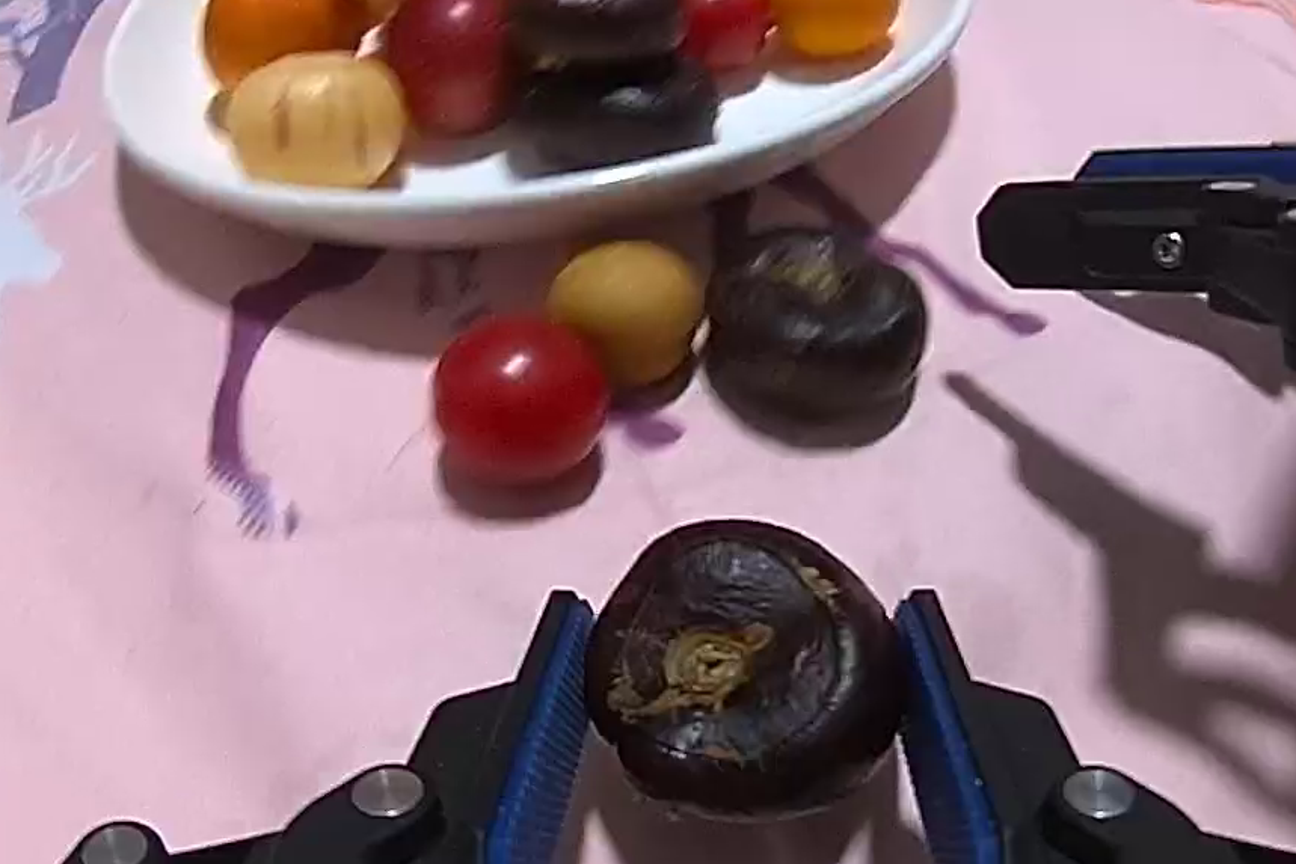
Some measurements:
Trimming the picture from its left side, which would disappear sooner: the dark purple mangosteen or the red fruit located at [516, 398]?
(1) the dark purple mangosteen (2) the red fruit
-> 2
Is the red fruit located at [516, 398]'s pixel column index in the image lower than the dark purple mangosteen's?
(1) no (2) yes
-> 2
